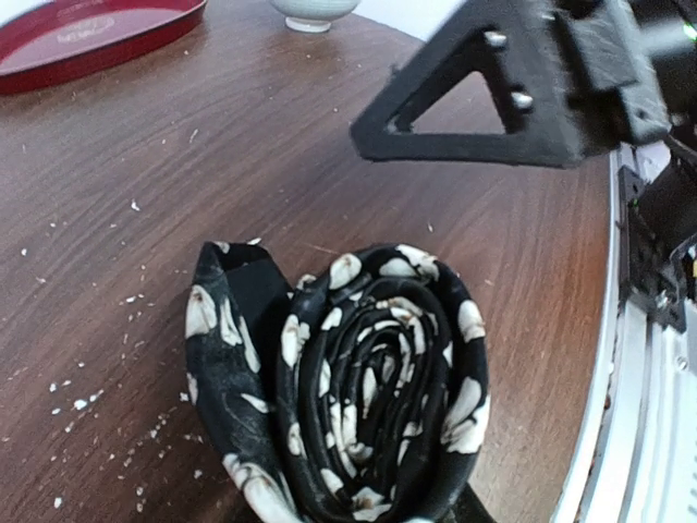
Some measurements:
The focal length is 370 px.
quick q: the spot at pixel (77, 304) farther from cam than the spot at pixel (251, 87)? No.
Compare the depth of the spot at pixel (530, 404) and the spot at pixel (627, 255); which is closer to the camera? The spot at pixel (530, 404).
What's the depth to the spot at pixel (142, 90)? 0.221 meters.
